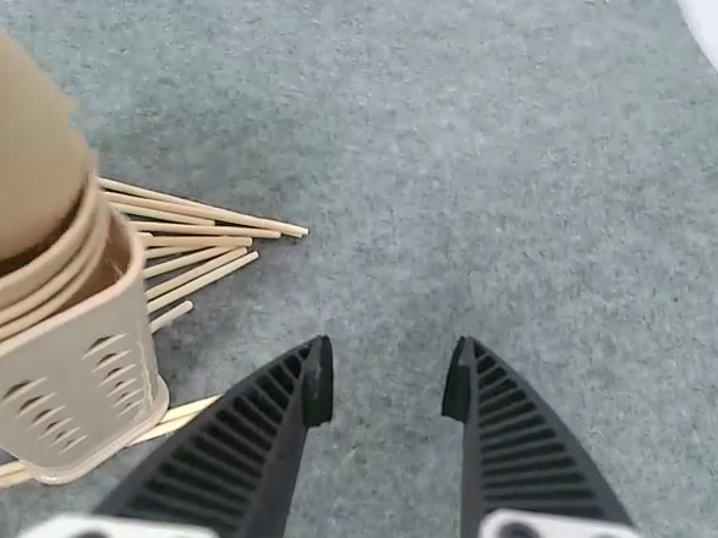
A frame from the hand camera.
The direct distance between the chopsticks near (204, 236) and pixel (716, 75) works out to 427 millimeters.
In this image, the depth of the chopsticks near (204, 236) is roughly 351 millimeters.
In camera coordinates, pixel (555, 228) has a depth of 378 millimeters.
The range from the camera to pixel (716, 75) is 456 millimeters.
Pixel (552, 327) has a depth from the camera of 345 millimeters.
